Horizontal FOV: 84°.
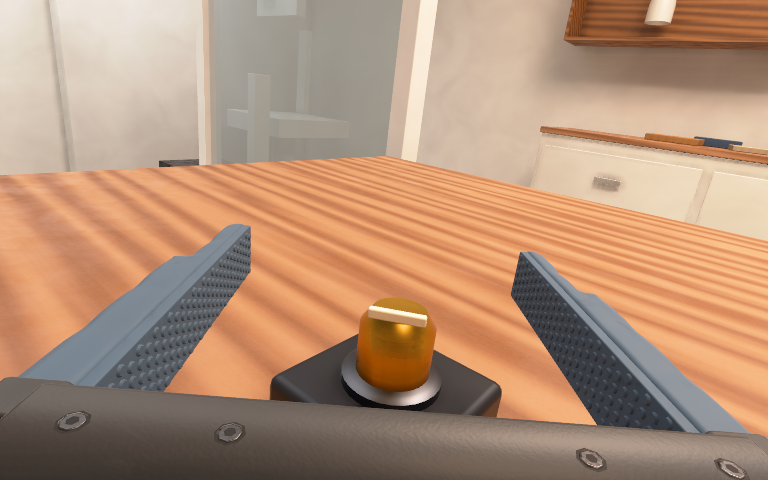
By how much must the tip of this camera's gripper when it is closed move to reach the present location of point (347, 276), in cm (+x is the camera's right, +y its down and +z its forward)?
(-3.5, 2.4, 19.3)

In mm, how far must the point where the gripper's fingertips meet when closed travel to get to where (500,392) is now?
95

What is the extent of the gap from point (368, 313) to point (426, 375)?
0.148ft

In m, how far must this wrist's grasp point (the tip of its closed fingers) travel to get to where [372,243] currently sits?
0.290

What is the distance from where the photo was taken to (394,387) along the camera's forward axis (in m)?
0.200

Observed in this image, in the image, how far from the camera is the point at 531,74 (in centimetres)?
282.5

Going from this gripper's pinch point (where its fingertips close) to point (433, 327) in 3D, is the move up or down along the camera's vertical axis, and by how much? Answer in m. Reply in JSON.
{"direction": "down", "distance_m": 0.032}

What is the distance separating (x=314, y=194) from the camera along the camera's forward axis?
69.5 cm

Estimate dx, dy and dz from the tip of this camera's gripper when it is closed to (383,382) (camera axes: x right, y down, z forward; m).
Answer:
(-0.001, 0.056, -0.008)

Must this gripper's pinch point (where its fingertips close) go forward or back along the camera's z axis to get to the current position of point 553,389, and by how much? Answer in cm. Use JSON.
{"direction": "forward", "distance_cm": 6.3}

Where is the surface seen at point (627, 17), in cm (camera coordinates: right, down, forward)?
(135.8, -124.1, 238.1)

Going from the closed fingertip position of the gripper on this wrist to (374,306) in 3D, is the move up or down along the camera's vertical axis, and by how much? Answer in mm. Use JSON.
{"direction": "down", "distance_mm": 20}

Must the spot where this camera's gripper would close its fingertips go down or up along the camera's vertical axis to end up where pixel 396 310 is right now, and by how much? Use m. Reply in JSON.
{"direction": "down", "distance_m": 0.022}

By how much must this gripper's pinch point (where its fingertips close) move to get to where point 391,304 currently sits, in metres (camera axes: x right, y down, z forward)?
(0.003, 0.022, 0.005)

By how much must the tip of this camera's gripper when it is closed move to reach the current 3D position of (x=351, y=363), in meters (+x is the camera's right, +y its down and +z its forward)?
(-0.017, 0.053, 0.010)

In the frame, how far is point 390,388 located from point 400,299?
0.044 meters

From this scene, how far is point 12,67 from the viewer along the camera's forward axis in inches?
103.81

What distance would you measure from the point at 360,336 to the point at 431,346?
1.35 inches

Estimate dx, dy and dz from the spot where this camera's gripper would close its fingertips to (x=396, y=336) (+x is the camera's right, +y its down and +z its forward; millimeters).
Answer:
(5, 33, -14)

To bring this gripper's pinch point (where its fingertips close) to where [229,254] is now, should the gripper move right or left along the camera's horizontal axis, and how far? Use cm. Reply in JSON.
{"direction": "left", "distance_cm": 6.2}
